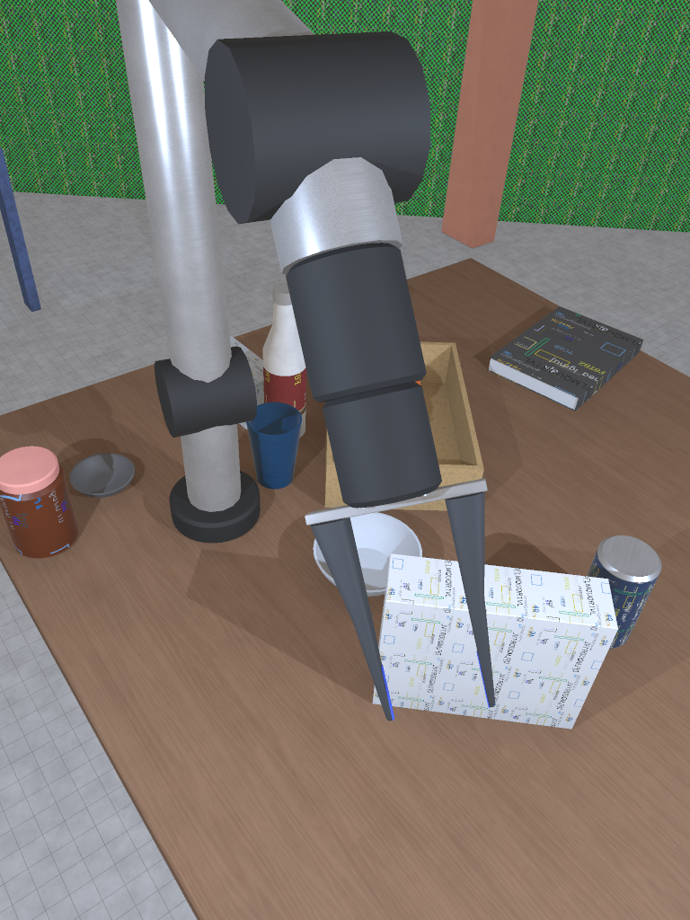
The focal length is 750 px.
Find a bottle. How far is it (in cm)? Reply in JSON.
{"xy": [285, 357], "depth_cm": 100.7}
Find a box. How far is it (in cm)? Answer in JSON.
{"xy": [526, 641], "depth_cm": 68.6}
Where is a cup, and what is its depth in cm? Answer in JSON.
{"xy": [275, 448], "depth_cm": 96.4}
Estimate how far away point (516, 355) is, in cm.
125.8
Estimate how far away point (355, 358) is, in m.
0.38
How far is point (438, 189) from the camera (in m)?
4.00
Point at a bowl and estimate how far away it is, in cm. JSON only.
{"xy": [101, 474], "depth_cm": 102.1}
